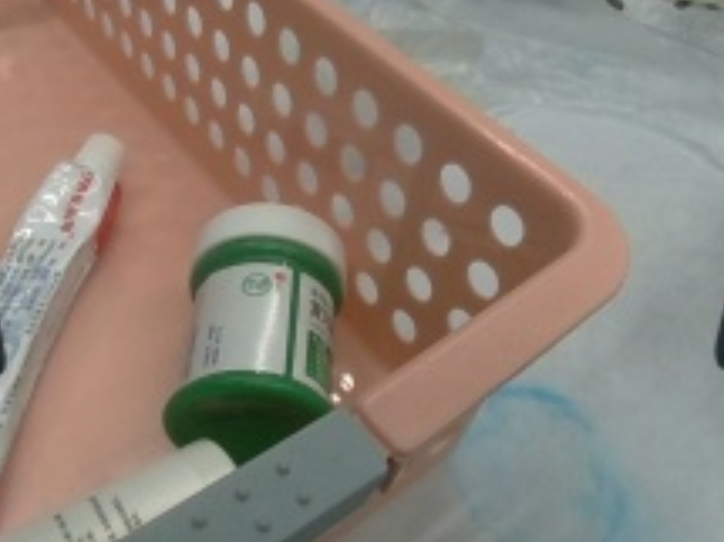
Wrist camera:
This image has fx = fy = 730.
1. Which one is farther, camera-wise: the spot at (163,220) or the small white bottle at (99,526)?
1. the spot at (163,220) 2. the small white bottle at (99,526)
1
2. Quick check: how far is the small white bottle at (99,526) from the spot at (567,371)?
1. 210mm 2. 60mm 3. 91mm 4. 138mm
4
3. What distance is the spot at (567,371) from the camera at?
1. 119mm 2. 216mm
2
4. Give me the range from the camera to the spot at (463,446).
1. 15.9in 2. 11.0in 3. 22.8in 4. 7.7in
4
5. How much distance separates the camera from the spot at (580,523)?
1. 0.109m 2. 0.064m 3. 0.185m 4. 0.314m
3
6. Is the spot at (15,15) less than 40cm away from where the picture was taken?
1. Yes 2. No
1
